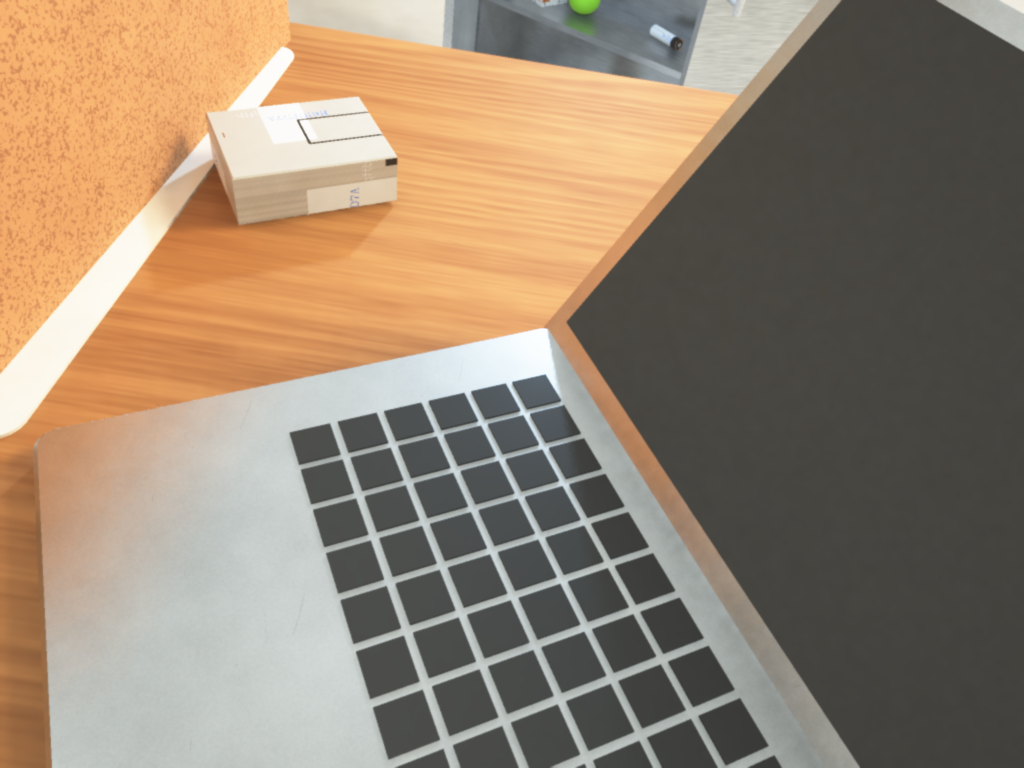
The box seen at (301, 159) has a depth from the camera of 16in.
The front-to-back separation from the spot at pixel (806, 545) back to the spot at pixel (355, 335) is 4in.
Of the spot at pixel (841, 690) and the spot at pixel (498, 392), the lower depth value goes to the spot at pixel (841, 690).
The camera depth at the spot at pixel (133, 418) is 12in.
Seen from the camera, of the spot at pixel (951, 228) and the spot at pixel (747, 330) the further one is the spot at pixel (747, 330).
The estimated distance from the spot at pixel (806, 545) to the box seen at (301, 159) is 12in.
The direct distance between the spot at pixel (841, 690) and the spot at pixel (747, 330) works out to 5in.
